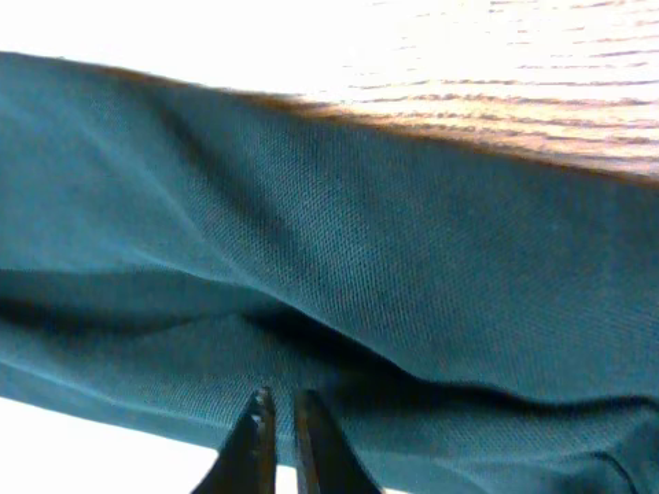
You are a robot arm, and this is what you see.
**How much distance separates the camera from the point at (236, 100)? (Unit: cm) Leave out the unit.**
12.1

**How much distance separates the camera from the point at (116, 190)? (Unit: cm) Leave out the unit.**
14.1

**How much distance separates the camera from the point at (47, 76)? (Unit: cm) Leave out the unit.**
13.8

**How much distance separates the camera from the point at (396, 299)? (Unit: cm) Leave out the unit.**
10.9

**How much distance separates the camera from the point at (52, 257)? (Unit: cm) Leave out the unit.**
16.5

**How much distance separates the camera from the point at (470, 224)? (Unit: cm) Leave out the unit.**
10.5

